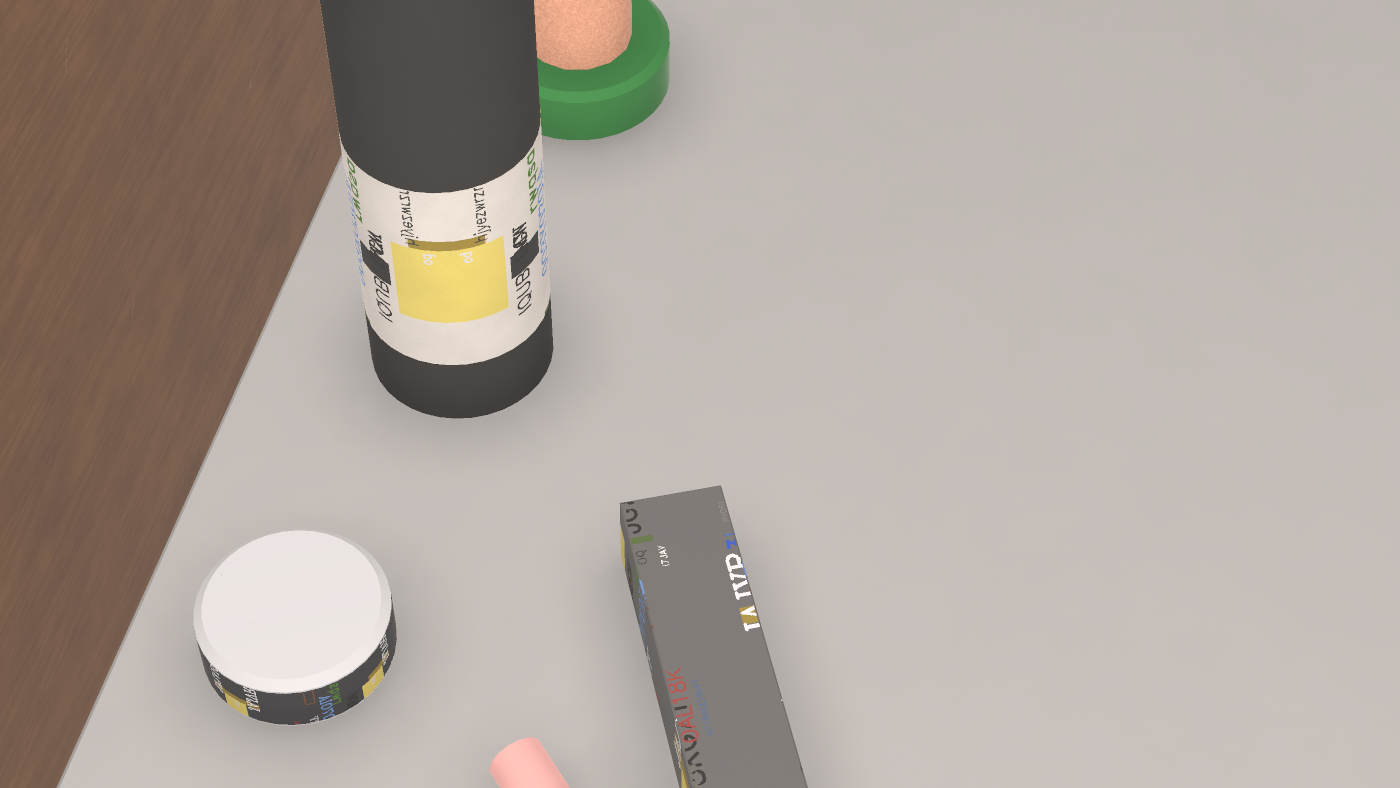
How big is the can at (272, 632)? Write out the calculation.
True size ≈ 8.3 cm
Endpoints: (200, 651), (392, 603)
Size in the image = √((392 - 200)² + (651 - 603)²) = 198 px
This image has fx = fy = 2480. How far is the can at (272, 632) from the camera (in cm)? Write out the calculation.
Distance from the camera = focal length × true size / size in the image = 2480 × 8.3 / 198 = 104.0 cm
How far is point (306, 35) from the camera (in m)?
2.030
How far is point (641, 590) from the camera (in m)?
1.069
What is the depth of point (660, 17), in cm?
130.2
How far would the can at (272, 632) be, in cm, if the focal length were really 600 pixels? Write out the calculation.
Distance from the camera = focal length × true size / size in the image = 600 × 8.3 / 198 = 25.2 cm
